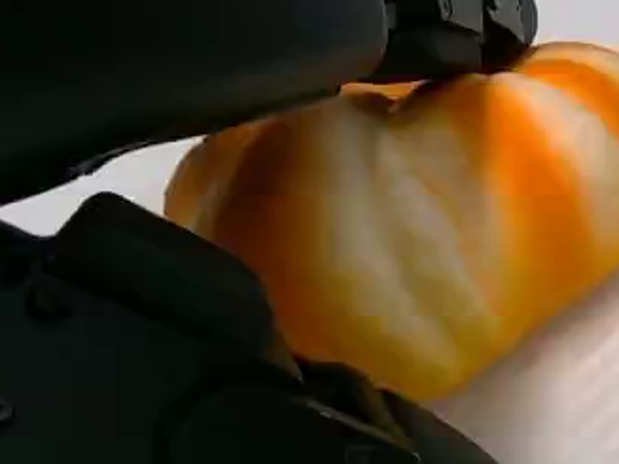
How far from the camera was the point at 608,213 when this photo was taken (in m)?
0.132

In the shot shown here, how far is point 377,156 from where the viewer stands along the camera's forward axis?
0.129 m

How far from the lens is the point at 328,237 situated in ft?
0.415

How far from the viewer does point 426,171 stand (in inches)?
5.07

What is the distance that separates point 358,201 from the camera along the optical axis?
0.127 m

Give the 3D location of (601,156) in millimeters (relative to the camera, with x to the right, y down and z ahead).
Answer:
(53, -14, 131)

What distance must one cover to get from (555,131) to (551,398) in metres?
0.051

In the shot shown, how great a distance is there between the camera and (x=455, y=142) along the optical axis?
129 mm

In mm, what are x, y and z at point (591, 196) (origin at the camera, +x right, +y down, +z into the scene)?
(51, -7, 130)

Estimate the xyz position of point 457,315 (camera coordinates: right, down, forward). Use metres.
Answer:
(0.026, 0.015, 0.130)

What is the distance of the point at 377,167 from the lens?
0.128 m

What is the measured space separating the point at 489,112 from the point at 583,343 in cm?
5.0

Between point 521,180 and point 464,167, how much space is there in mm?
10

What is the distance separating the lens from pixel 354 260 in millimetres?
127

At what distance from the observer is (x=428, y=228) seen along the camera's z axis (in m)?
0.128
